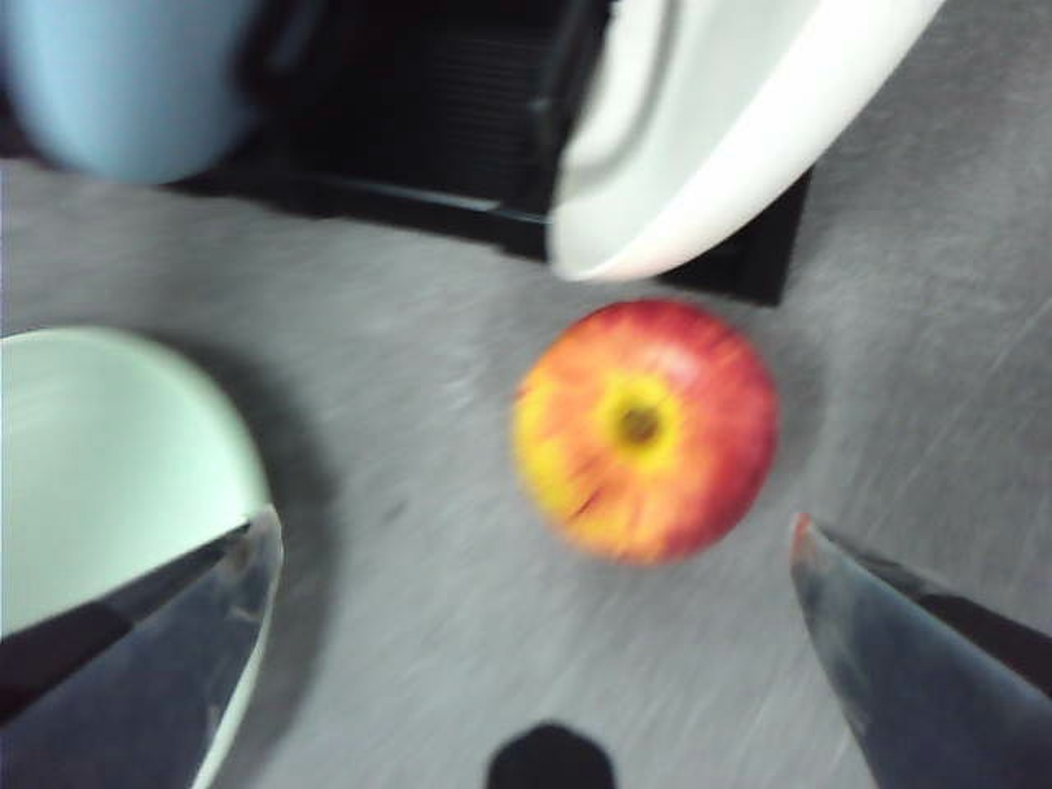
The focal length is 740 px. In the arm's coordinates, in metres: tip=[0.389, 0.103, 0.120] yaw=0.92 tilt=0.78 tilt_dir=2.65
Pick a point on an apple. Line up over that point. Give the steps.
Apple: pixel (645, 426)
Going straight down, the gripper lands at: (588, 606)
Offset right in the image ~ 0.021 m
Offset up in the image ~ 0.036 m
Image right, in the arm's axes = (cos(yaw), sin(yaw)) = (cos(0.92), sin(0.92)) = (0.606, 0.796)
Image up, in the arm's axes = (-sin(yaw), cos(yaw)) = (-0.796, 0.606)
Move = offset right * image right + offset up * image up = 0.021 * (0.606, 0.796) + 0.036 * (-0.796, 0.606) = (-0.016, 0.039) m
New position = tip + move = (0.389, 0.103) + (-0.016, 0.039) = (0.373, 0.142) m
Length of the move = sqrt((-0.016)**2 + 0.039**2) = 0.042 m
Already lined up (within 0.02 m)? 0.042 >= 0.02, so no
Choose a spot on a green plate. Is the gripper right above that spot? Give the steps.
Green plate: pixel (97, 474)
Going straight down, the gripper lands at: (588, 606)
Offset right in the image ~ -0.182 m
Offset up in the image ~ 0.050 m
Image right, in the arm's axes = (cos(yaw), sin(yaw)) = (cos(0.92), sin(0.92)) = (0.606, 0.796)
Image up, in the arm's axes = (-sin(yaw), cos(yaw)) = (-0.796, 0.606)
Move = offset right * image right + offset up * image up = -0.182 * (0.606, 0.796) + 0.050 * (-0.796, 0.606) = (-0.150, -0.115) m
New position = tip + move = (0.389, 0.103) + (-0.150, -0.115) = (0.239, -0.012) m
Length of the move = sqrt((-0.150)**2 + (-0.115)**2) = 0.189 m
Lined up (within 0.02 m)? 0.189 >= 0.02, so no
